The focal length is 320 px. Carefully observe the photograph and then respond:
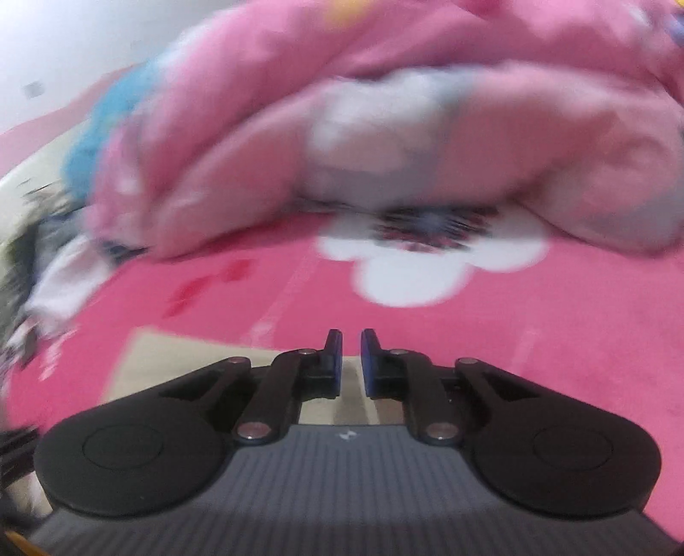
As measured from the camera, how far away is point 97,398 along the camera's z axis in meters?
0.248

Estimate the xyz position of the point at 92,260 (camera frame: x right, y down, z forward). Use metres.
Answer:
(-0.487, -0.009, 0.467)

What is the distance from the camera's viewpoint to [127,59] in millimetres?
1006

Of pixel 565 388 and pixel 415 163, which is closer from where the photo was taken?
pixel 565 388

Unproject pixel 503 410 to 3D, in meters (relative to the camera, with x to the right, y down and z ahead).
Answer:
(0.035, 0.033, 0.061)

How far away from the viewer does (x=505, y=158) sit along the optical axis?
24.1 centimetres

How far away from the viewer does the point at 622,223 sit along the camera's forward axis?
0.659ft

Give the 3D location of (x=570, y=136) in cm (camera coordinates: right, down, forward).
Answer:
(17.5, -10.1, 19.3)

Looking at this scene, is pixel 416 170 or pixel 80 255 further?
pixel 80 255

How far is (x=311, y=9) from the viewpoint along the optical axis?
25.1 centimetres

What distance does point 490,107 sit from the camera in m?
0.210

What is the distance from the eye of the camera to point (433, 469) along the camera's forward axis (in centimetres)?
4.7

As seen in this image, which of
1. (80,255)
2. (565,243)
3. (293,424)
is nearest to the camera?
(293,424)

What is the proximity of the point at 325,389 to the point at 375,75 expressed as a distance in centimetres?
29.5

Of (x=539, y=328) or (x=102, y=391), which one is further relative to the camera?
(x=102, y=391)

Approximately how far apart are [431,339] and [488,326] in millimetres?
42

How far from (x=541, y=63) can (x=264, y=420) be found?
0.314 metres

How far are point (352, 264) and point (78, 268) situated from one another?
1.733 feet

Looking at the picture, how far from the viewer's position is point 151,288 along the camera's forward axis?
1.349 feet

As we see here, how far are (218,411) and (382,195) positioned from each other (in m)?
0.308

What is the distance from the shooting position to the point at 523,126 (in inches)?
8.17

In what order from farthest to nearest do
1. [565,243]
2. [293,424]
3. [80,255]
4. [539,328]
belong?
[80,255] → [565,243] → [539,328] → [293,424]

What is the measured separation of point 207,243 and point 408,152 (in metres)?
0.336
